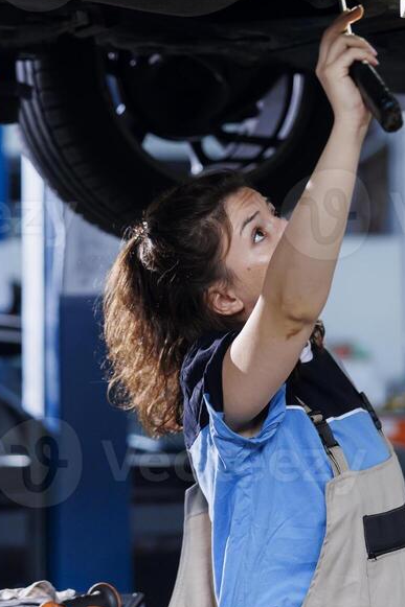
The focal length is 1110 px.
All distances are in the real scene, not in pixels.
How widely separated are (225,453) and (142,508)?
2.03 m

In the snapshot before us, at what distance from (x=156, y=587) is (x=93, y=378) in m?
0.73

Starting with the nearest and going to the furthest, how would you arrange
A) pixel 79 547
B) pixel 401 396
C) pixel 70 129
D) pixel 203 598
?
pixel 203 598, pixel 70 129, pixel 79 547, pixel 401 396

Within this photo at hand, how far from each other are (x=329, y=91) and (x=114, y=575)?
6.46 feet

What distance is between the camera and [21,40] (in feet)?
6.92

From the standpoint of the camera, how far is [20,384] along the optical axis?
150 inches

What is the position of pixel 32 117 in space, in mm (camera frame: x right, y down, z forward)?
(-368, -404, 2410)

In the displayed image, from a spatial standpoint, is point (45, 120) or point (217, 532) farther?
point (45, 120)

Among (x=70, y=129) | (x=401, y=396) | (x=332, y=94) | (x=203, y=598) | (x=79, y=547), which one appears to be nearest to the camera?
(x=332, y=94)

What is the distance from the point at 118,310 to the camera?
1.78m

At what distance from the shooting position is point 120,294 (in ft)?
5.82

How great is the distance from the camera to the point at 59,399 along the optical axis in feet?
10.1

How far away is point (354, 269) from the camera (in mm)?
11097

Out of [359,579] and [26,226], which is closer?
[359,579]

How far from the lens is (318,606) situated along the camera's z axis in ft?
4.83

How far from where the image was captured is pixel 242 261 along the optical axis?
1618 millimetres

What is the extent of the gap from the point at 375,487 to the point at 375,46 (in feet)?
2.98

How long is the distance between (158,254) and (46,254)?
1.65 m

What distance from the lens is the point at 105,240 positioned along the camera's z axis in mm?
3016

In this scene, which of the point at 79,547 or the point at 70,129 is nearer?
the point at 70,129

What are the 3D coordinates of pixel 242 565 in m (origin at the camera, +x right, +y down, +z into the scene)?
(0.05, 0.34, 1.48)

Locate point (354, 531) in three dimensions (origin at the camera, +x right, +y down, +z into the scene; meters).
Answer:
(0.20, 0.30, 1.49)

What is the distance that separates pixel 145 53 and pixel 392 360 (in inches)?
361
